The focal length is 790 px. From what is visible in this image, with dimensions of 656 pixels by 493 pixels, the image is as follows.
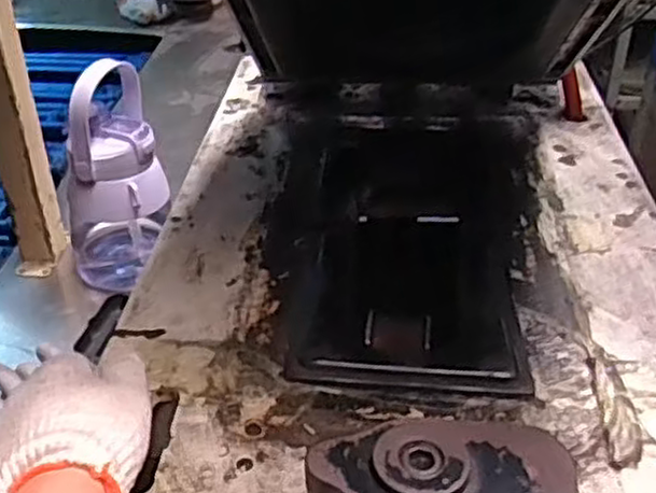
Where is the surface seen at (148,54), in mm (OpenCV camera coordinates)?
(-341, -364, 1478)

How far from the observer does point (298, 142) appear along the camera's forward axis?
76.5cm

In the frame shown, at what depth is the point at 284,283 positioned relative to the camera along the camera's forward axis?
0.57 meters

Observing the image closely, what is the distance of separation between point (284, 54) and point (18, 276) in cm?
39.1

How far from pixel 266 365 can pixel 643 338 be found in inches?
9.71

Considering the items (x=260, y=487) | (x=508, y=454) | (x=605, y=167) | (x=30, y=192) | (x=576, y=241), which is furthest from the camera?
(x=30, y=192)

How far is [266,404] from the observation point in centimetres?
46.9

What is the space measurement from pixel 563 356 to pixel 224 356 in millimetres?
216

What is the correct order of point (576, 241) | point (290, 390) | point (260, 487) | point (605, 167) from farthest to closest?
1. point (605, 167)
2. point (576, 241)
3. point (290, 390)
4. point (260, 487)

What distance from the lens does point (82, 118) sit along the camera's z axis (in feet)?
2.32

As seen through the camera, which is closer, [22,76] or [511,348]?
[511,348]

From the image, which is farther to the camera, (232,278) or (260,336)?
(232,278)

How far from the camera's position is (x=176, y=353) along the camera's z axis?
505 millimetres

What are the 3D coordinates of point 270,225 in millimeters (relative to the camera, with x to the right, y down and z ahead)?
(-47, -17, 641)

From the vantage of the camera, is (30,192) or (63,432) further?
(30,192)

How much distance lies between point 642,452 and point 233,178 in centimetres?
41.0

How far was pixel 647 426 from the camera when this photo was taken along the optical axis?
0.46 metres

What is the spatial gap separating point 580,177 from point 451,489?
449 millimetres

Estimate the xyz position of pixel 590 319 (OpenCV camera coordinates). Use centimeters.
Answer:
(17.6, 4.9, 54.2)

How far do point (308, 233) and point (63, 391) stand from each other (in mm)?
258

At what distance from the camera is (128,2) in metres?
1.55

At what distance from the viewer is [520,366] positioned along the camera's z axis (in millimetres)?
495

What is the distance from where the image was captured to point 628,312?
55.1 cm
